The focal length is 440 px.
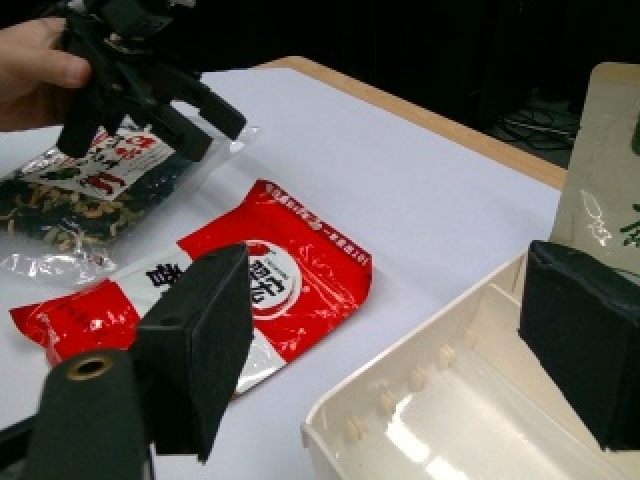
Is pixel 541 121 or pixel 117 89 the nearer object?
pixel 117 89

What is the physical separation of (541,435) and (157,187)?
1.204 ft

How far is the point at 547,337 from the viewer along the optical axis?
0.281 feet

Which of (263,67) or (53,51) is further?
(263,67)

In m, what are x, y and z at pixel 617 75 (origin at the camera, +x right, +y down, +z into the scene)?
(0.159, -0.088, 0.220)

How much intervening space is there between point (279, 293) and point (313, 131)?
10.14 inches

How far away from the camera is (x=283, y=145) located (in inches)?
19.69

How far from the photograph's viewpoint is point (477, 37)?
1.474m

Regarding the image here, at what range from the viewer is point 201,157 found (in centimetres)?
32.8

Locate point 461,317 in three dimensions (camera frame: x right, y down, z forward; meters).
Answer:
(0.088, 0.048, 0.264)

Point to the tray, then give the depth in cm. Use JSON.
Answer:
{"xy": [405, 411], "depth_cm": 25.6}

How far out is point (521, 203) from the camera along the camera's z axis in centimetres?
40.9

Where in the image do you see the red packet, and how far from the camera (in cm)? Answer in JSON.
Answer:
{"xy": [297, 271], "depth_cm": 34.1}

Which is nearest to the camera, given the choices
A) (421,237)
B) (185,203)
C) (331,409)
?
(331,409)

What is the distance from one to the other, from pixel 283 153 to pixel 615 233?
33.6 centimetres

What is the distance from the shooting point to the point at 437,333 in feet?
0.834

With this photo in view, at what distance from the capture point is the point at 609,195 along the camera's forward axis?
0.823 ft

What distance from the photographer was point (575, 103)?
1943mm

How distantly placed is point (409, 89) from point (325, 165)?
1.417m
